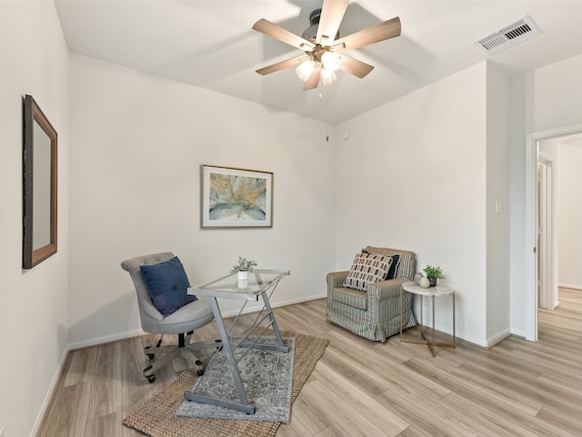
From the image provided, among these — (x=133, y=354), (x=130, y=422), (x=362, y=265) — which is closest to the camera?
(x=130, y=422)

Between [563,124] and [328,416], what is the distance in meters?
3.41

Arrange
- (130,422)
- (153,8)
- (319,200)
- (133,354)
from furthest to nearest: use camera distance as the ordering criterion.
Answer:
1. (319,200)
2. (133,354)
3. (153,8)
4. (130,422)

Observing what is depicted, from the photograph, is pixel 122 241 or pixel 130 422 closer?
pixel 130 422

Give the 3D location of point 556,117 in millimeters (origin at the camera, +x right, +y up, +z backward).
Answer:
(2629, 1004, -2856)

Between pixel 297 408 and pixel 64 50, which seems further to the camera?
pixel 64 50

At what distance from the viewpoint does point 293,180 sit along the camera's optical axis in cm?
415

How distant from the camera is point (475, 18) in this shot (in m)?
2.20

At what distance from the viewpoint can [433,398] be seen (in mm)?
1995

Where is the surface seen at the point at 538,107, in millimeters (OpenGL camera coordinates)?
(2551, 1142, -2974)

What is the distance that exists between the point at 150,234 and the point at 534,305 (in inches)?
161

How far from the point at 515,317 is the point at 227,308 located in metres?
3.26

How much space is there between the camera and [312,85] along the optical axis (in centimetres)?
262

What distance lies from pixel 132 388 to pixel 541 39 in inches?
171

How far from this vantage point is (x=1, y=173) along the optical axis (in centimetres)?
119

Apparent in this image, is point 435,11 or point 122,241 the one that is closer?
point 435,11

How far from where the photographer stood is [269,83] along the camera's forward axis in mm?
3258

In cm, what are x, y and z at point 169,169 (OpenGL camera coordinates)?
(-137, 55, -314)

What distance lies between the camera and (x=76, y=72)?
2.63 metres

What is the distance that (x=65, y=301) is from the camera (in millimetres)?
2523

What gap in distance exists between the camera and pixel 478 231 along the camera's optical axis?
2.87m

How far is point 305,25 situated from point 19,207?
229 cm

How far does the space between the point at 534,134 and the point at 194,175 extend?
3681 mm
